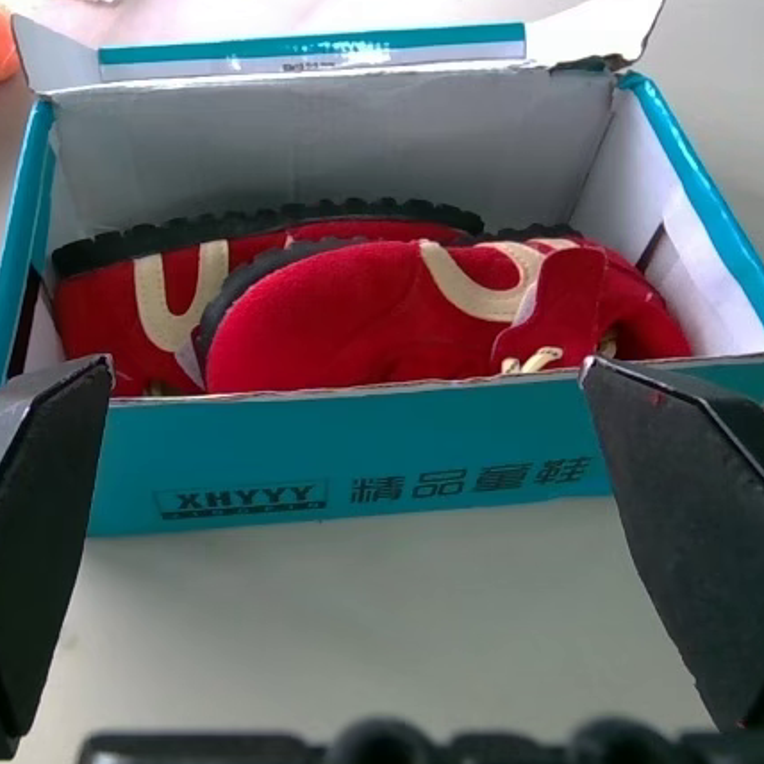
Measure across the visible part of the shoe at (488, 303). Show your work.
Real size: about 14.3 cm
Endpoints: (202, 324), (656, 292)
Size in pixels = sqrt((656 - 202)^2 + (324 - 292)^2) = 455 px
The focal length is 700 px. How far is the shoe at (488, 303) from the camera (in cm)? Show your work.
Distance from the camera = focal length * real size / size in pixels = 700 * 14.3 / 455 = 22.0 cm
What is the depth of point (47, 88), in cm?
25.5
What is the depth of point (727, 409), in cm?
7.5
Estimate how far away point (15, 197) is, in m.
0.212
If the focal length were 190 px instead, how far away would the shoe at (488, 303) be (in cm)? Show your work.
Distance from the camera = focal length * real size / size in pixels = 190 * 14.3 / 455 = 6.0 cm
